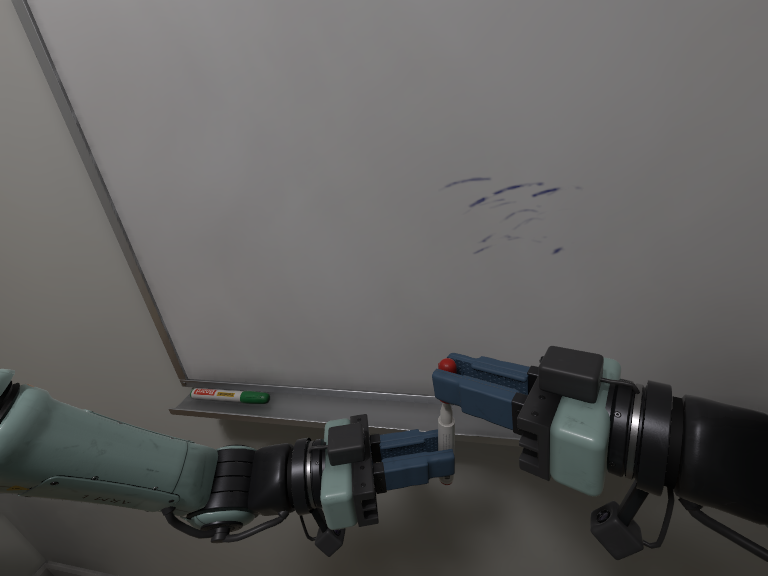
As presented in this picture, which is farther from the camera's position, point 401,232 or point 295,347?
point 295,347

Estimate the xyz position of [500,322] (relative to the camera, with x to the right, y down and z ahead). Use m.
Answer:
(0.146, 0.043, 0.407)

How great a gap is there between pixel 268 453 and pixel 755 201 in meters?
0.530

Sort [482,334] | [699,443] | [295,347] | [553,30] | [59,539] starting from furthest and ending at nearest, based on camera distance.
1. [59,539]
2. [295,347]
3. [482,334]
4. [553,30]
5. [699,443]

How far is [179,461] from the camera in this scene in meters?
0.280

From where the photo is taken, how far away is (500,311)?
401 millimetres

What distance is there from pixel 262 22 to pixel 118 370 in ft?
2.054

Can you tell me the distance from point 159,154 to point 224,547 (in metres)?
0.945

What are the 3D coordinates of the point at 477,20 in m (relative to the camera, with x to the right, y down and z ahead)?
(0.082, -0.235, 0.286)

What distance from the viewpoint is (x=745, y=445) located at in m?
0.173

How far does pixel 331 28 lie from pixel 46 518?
1477 millimetres

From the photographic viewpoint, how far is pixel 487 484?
1.823 feet

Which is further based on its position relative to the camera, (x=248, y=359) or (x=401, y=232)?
(x=248, y=359)

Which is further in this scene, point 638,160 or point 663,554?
point 663,554

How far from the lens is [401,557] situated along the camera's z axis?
2.307 feet

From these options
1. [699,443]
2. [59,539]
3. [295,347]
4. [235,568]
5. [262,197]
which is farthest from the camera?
[59,539]

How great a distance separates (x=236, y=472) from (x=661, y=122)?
51.6 centimetres

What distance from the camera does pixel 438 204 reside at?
360 millimetres

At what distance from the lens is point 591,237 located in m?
0.346

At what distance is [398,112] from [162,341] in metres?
0.498

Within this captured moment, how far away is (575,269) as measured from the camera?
36.3 cm

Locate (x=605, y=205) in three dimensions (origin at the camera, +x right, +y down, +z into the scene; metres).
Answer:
(0.224, -0.084, 0.330)

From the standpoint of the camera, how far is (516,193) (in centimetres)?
34.0
